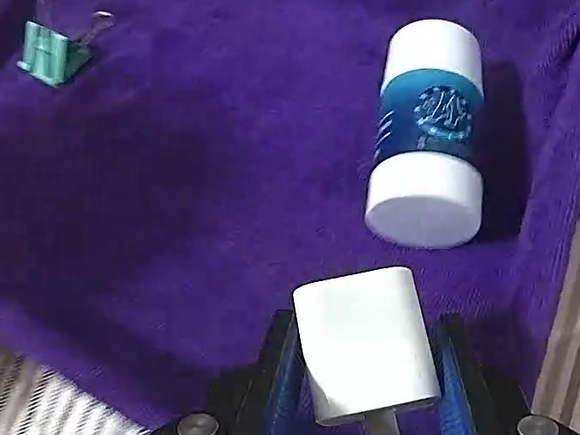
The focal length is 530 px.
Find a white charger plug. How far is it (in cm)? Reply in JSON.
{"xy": [364, 339], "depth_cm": 10.1}
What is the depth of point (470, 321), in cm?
16.2
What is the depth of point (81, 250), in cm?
18.5
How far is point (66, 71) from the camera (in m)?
0.229
